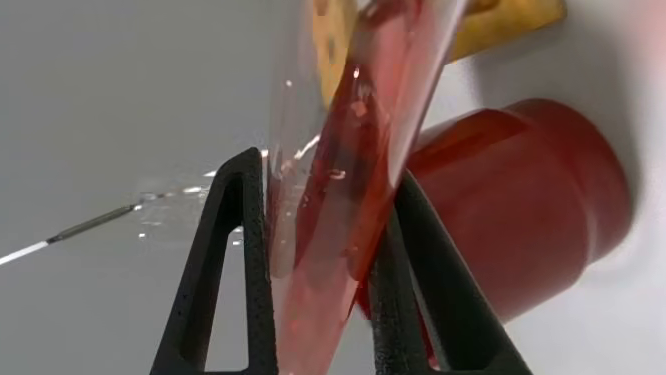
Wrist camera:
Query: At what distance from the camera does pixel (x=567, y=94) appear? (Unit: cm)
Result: Approximately 25.5 centimetres.
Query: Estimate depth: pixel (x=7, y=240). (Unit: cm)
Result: Approximately 37.1 centimetres.
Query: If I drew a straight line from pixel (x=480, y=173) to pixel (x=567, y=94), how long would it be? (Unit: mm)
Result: The distance is about 57 millimetres.
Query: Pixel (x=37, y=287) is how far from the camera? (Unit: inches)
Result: The camera is 14.8 inches from pixel (x=37, y=287).
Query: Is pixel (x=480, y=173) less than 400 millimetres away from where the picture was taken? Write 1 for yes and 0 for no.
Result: 1
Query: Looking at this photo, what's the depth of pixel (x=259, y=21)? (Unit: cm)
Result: It's 43.1 centimetres away.
